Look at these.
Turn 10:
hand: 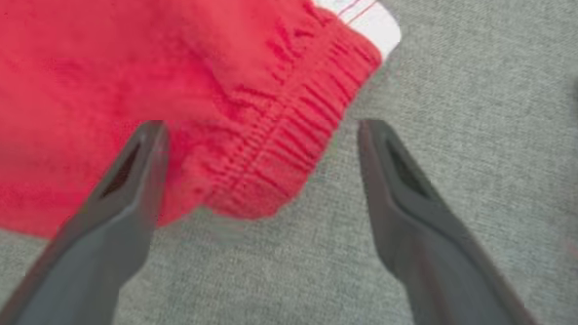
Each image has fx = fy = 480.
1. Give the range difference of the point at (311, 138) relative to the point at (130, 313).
Around -3.6 cm.
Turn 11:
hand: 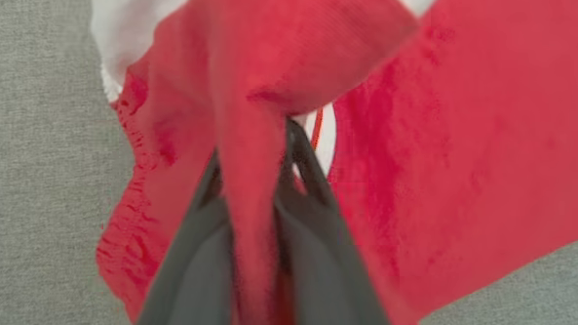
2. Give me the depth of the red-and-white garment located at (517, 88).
Around 24.9 cm.
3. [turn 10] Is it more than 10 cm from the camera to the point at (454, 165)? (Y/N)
Y.
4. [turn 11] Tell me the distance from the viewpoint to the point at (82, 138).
Around 23.1 cm.
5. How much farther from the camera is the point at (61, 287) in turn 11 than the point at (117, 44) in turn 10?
9.8 cm.
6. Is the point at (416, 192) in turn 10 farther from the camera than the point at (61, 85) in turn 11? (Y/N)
N.
